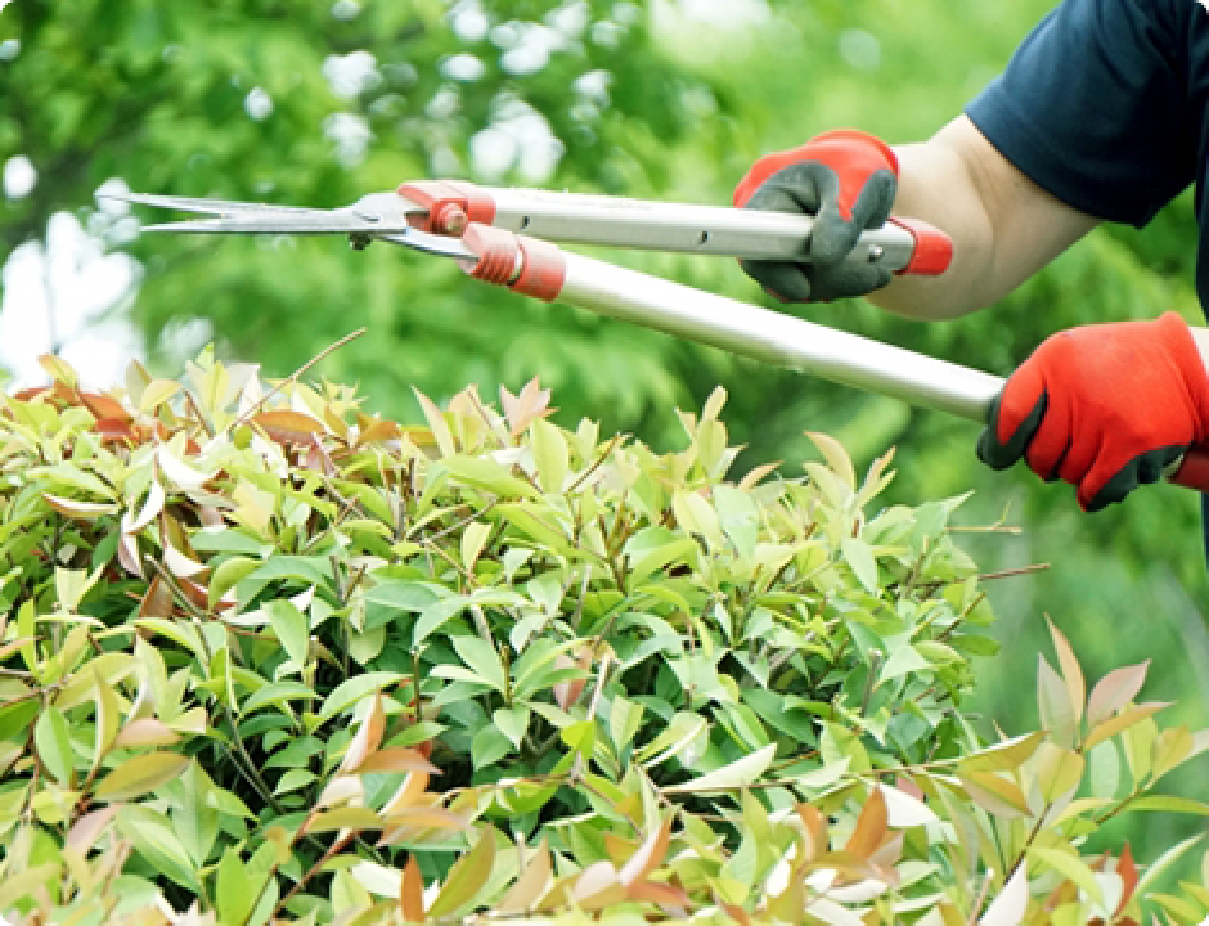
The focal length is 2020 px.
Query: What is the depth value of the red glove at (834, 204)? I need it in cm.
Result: 126.7 centimeters
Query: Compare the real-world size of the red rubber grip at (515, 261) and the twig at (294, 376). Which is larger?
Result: the twig
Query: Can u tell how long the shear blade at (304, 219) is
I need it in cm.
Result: 19.3 centimeters
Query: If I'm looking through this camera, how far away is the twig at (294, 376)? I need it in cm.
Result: 97.1 centimeters
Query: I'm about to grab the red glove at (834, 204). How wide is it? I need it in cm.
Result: 9.5 centimeters
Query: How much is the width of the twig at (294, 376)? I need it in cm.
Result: 0.4 centimeters
